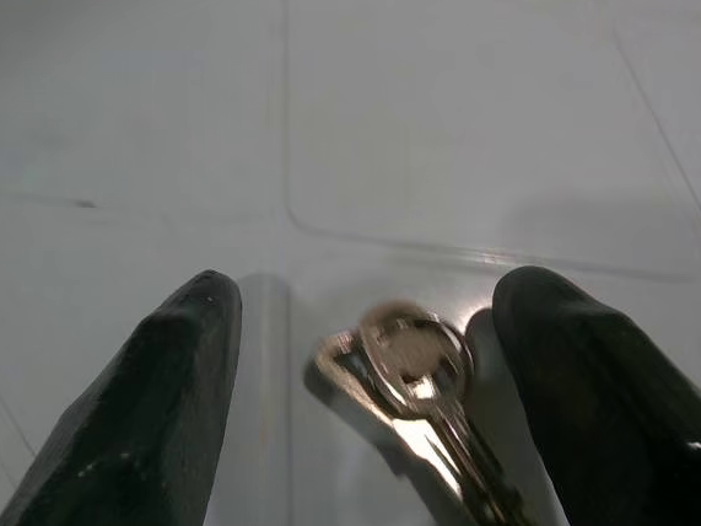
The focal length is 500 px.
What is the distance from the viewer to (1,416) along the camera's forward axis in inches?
3.64

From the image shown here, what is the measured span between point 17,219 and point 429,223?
3.86 inches

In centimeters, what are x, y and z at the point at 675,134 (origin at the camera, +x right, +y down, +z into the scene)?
(10.3, -4.1, 15.9)

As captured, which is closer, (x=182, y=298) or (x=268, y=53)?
(x=182, y=298)

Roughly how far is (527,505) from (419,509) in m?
0.020

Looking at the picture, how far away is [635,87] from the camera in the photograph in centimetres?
16.9

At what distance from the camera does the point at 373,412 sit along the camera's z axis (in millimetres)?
94

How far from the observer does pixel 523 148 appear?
14.6 cm

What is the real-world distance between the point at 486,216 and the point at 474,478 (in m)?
0.068

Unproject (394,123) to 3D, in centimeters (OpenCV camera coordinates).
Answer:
(1.3, -4.0, 14.3)

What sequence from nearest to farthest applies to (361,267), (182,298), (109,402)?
1. (109,402)
2. (182,298)
3. (361,267)

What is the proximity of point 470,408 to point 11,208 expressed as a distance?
0.366 feet

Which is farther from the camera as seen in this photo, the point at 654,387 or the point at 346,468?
the point at 346,468

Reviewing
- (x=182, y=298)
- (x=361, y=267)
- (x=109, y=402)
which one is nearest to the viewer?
(x=109, y=402)

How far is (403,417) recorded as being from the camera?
95 millimetres

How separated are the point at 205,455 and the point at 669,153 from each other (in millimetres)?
158

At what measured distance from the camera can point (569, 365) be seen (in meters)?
0.072

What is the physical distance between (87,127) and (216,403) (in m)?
0.090

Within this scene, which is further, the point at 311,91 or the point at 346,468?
the point at 311,91

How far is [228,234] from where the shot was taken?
119 mm

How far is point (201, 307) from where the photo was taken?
3.15 inches

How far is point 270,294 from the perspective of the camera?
0.370ft

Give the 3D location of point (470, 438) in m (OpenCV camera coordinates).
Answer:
(0.022, 0.032, 0.091)
